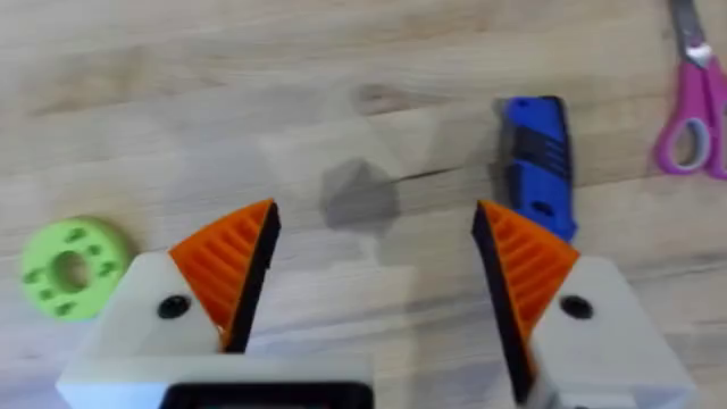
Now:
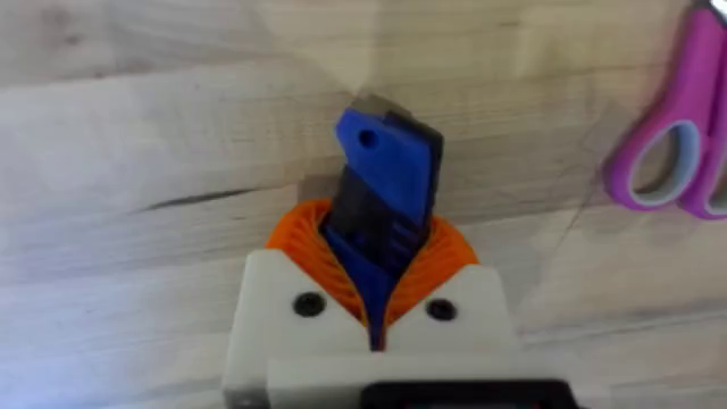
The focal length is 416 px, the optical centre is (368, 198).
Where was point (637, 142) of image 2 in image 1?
[669, 133]
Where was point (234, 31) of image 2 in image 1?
[447, 88]
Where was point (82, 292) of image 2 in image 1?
[351, 235]
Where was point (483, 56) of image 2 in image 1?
[572, 93]
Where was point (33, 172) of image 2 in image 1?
[340, 162]
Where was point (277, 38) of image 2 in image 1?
[468, 90]
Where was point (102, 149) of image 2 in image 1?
[376, 149]
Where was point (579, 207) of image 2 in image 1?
[643, 177]
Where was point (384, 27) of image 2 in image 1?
[520, 82]
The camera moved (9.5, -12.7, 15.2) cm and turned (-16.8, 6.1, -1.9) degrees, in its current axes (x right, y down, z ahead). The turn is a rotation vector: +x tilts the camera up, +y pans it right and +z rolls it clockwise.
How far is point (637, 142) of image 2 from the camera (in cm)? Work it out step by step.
Same point in image 1: (669, 133)
Lens distortion: small
Corrected for the turn = (669, 133) rotated by (16.8, -6.1, 1.9) degrees = (632, 18)
Shift in y = 18 − 142 = -124 px
Pixels from centre = 18 − 198 = -180 px
Depth = (focal length × move down − pixels from centre × move ahead) / shift = (416 × (-12.7) − (-180) × 15.2) / (-124) = (-5283.2 − (-2736)) / (-124) = -2547.2 / (-124) = 20.5 cm
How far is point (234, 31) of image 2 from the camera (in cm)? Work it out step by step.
Same point in image 1: (447, 88)
Lens distortion: small
Corrected for the turn = (447, 88) rotated by (16.8, -6.1, 1.9) degrees = (415, -52)
Shift in x = 415 − 234 = 181 px
Pixels from centre = 415 − 368 = 47 px
Depth = (focal length × move right − pixels from centre × move ahead) / shift = (416 × 9.5 − 47 × 15.2) / 181 = (3952 − 714.4) / 181 = 3237.6 / 181 = 17.9 cm
